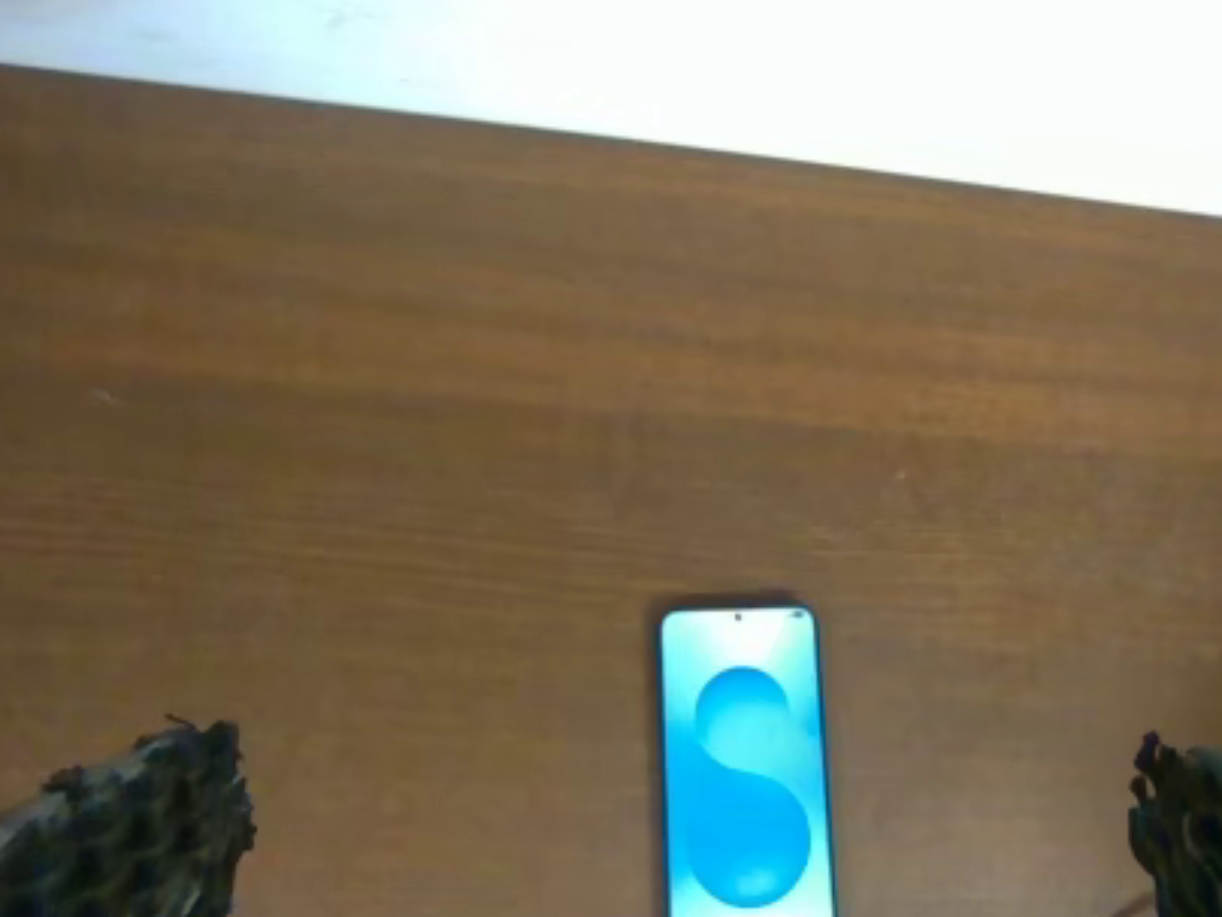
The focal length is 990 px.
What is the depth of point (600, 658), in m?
0.45
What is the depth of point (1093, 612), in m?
0.50
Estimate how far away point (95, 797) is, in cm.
7.5
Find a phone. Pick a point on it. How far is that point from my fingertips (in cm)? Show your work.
Where the fingertips would meet: pixel (703, 792), depth ~ 9.5 cm
Phone: pixel (748, 800), depth ~ 43.9 cm
Ahead = object depth - fingertip depth = 43.9 - 9.5 = 34.4 cm
Right of the fingertips ~ 1.7 cm
Down from the fingertips ~ 12.6 cm
Distance = sqrt(ahead**2 + right**2 + down**2) = sqrt(34.4**2 + 1.7**2 + 12.6**2) = 36.7 cm
